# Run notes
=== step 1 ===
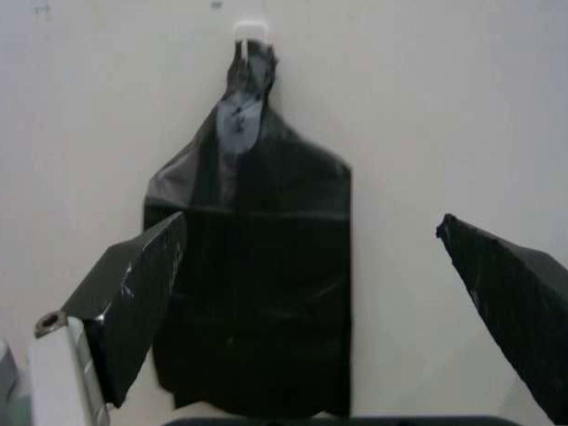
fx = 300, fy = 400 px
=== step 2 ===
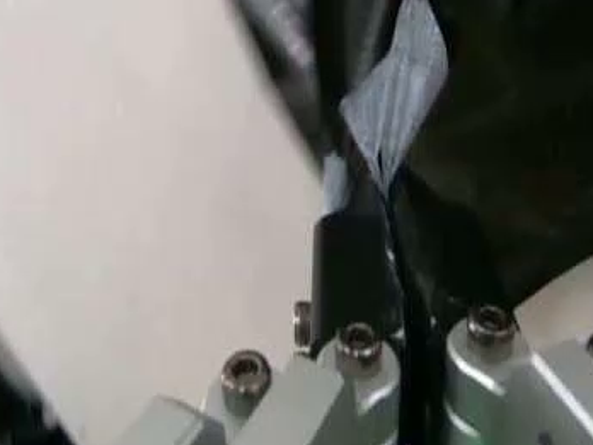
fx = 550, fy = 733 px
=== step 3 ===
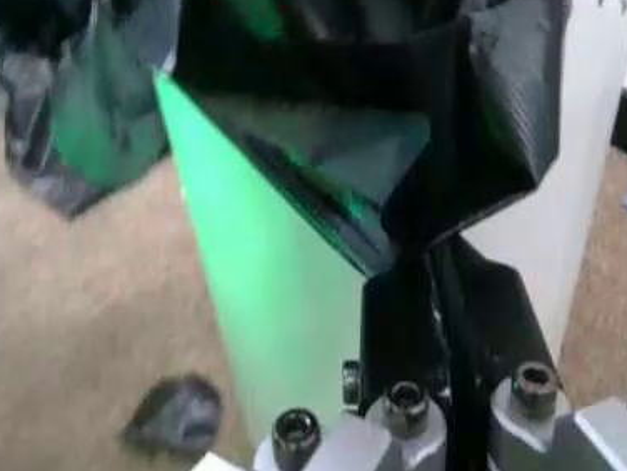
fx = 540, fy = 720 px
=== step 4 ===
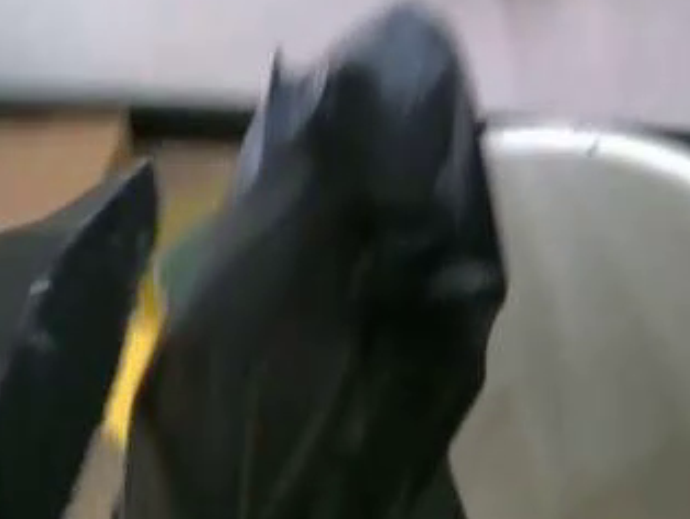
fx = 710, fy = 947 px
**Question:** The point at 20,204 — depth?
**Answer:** around 26.9in

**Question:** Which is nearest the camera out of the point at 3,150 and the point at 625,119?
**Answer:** the point at 625,119

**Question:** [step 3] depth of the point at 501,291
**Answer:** around 4.5in

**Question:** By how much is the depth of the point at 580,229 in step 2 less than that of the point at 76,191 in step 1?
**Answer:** 5.5in

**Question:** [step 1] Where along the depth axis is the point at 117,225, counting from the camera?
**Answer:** around 19.8in

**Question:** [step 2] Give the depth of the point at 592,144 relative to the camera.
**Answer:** around 13.2in

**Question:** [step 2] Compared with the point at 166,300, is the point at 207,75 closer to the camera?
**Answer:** yep

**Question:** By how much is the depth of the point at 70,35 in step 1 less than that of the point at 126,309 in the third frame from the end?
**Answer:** 7.3in

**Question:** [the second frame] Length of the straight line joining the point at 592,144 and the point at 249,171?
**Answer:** around 10.9in

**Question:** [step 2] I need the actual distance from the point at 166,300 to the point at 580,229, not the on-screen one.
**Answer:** around 16.6in

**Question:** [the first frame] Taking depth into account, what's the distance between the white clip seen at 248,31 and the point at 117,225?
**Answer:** around 12.7in

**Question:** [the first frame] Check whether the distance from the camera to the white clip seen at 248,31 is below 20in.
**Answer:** yep

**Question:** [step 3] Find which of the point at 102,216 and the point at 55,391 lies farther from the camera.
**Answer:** the point at 102,216

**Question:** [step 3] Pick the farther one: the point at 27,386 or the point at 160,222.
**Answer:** the point at 160,222

